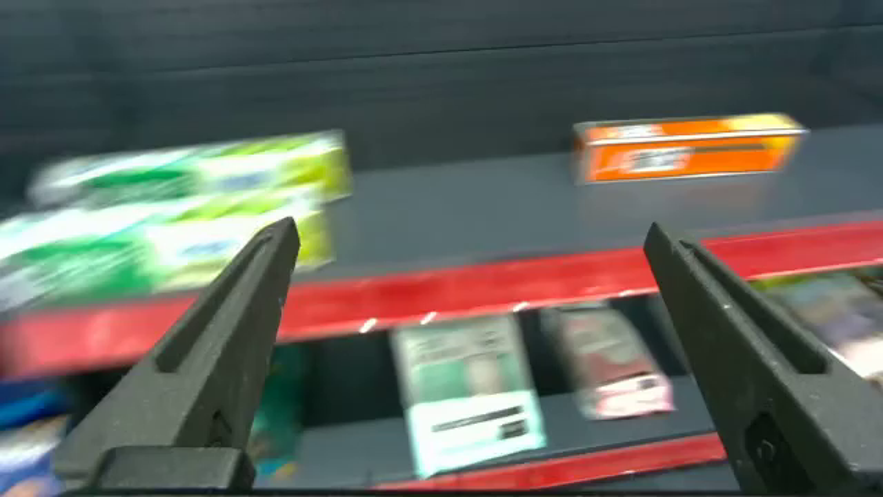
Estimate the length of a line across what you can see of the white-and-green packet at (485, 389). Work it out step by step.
Physical size ≈ 18.5 cm
Edge pixels: (405, 404), (531, 382)
Size in the image = sqrt((531 - 405)^2 + (404 - 382)^2) = 128 px
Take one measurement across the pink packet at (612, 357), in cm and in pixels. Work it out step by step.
Physical size ≈ 13.5 cm
Edge pixels: (570, 377), (644, 344)
Size in the image = sqrt((644 - 570)^2 + (377 - 344)^2) = 81 px
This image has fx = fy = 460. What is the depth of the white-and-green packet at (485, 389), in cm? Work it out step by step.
Distance = focal length * physical size / size in the image = 460 * 18.5 / 128 = 66.5 cm
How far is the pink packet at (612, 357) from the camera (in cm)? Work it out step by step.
Distance = focal length * physical size / size in the image = 460 * 13.5 / 81 = 76.7 cm
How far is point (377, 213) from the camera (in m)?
0.409
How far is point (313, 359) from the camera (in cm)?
77.5
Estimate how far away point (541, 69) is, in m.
0.574
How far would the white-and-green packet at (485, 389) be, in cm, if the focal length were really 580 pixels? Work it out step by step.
Distance = focal length * physical size / size in the image = 580 * 18.5 / 128 = 83.8 cm
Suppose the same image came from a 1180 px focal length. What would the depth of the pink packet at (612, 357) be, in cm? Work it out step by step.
Distance = focal length * physical size / size in the image = 1180 * 13.5 / 81 = 196.7 cm
